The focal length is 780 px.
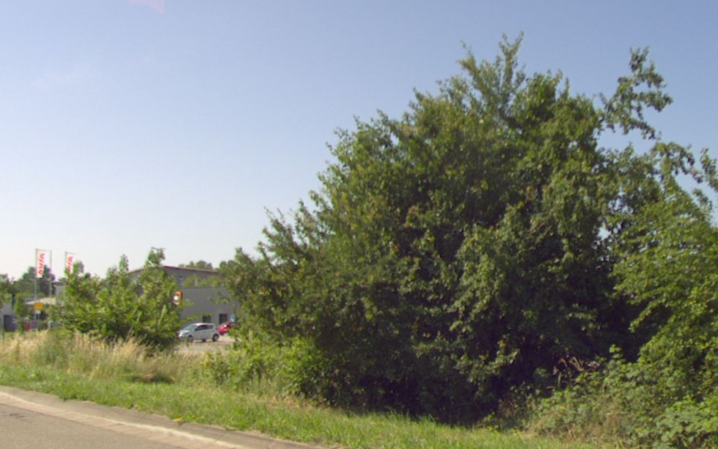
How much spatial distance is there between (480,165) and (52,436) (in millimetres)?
7102

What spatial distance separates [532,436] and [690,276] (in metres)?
2.86

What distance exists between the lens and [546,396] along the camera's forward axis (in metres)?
11.0

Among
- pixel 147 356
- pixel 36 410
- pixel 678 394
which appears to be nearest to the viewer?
pixel 678 394

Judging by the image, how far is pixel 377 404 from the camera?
1303 centimetres

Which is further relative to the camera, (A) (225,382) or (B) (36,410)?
(A) (225,382)

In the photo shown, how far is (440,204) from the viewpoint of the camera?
11.7m

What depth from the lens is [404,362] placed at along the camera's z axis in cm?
1093

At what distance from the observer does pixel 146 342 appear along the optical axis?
25.3m

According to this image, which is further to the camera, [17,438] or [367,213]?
[367,213]

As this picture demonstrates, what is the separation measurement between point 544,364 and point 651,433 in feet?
10.3

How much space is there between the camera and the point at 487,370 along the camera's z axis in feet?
39.0

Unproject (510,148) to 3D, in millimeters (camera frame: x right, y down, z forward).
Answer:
(2481, -1195, 12742)

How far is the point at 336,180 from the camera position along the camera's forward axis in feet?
42.0

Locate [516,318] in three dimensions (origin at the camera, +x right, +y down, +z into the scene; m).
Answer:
(2.25, 1.29, 10.94)

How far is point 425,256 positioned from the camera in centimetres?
1103

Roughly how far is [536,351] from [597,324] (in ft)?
3.22

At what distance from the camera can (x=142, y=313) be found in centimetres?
2614

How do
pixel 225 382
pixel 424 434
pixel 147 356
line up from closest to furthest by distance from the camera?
1. pixel 424 434
2. pixel 225 382
3. pixel 147 356

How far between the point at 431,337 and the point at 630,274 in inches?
125

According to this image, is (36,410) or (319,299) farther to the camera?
(36,410)

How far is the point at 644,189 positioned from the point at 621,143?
47.1 inches

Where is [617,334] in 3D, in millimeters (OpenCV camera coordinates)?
(4236, 1727, 12437)
